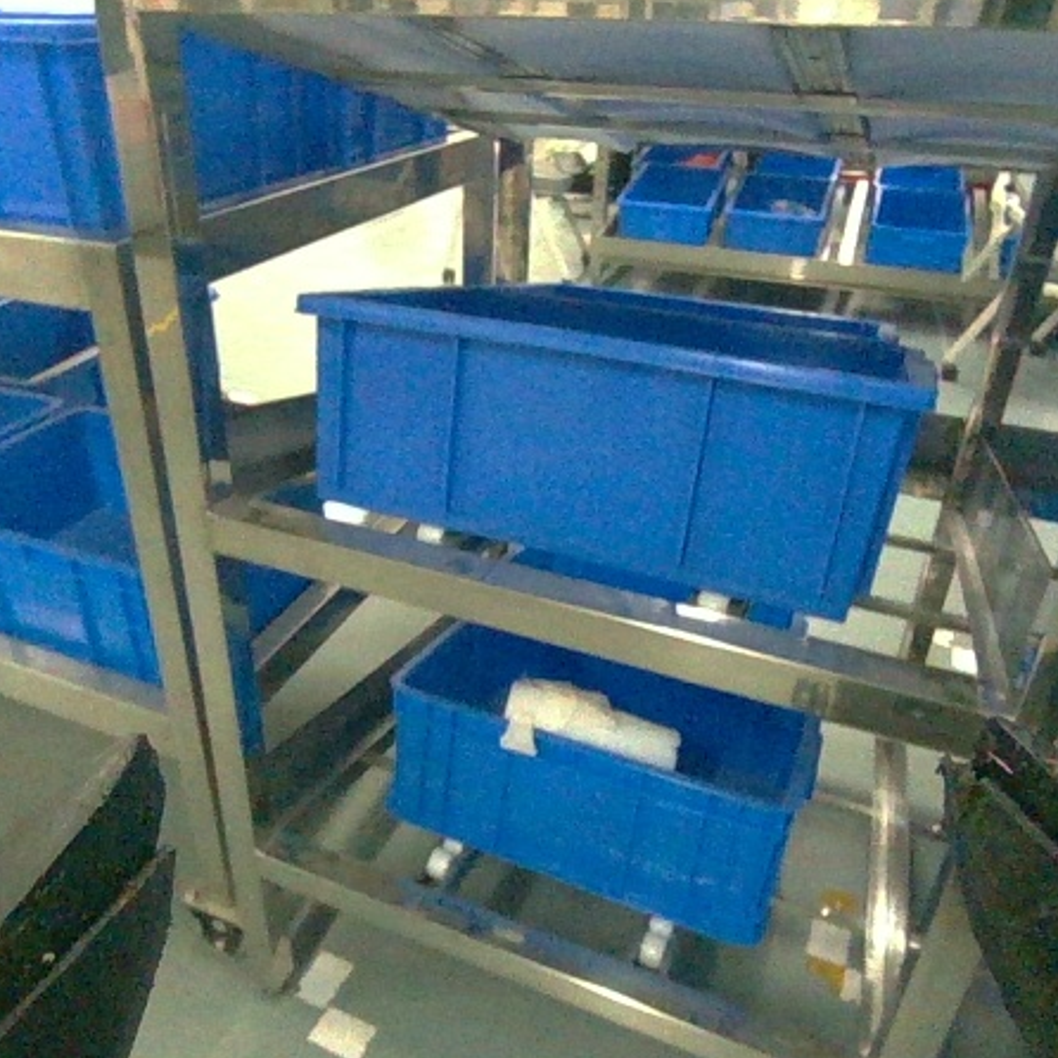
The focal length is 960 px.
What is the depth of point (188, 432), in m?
0.78
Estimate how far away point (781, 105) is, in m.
0.75
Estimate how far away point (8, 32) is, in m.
0.73
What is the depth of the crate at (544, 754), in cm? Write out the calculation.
Physical size ~ 40.6 cm
Opposite edges: (394, 705), (785, 835)
Size in the image = sqrt((785 - 394)**2 + (835 - 705)**2) = 412 px
Depth = focal length * physical size / size in the image = 960 * 40.6 / 412 = 94.6 cm
